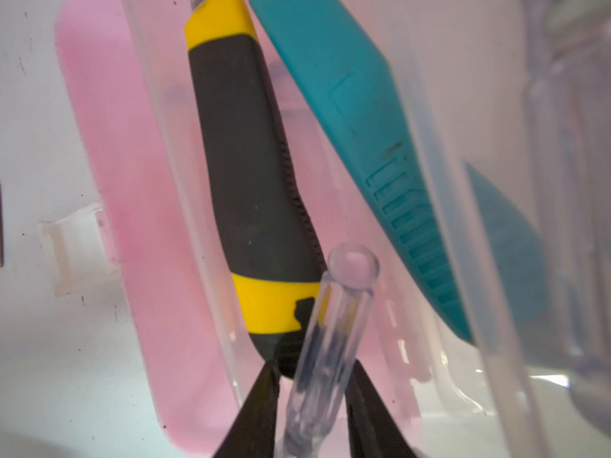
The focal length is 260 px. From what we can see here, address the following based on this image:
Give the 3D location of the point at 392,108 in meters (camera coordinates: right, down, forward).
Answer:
(0.027, -0.034, 0.078)

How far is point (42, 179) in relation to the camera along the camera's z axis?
305mm

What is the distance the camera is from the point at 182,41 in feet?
0.358

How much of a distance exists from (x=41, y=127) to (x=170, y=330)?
0.970 feet

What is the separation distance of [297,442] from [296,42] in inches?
4.92

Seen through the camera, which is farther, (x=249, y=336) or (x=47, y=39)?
(x=47, y=39)

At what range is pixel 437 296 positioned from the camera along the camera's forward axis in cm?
7.9

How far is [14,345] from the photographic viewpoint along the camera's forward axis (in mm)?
369

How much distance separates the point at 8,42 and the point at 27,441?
1.696 feet

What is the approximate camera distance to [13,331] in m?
0.366

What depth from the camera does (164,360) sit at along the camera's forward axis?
0.174 m

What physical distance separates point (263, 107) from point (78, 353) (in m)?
0.385

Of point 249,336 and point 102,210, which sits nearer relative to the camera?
point 249,336

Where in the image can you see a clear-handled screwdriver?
(328, 337)

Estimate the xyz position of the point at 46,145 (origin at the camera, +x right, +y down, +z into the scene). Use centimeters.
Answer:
(-29.8, -9.0, 29.6)

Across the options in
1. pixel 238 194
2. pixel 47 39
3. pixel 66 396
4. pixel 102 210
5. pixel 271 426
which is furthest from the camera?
pixel 66 396

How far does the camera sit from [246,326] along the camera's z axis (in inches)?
4.02

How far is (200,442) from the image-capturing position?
0.155 m
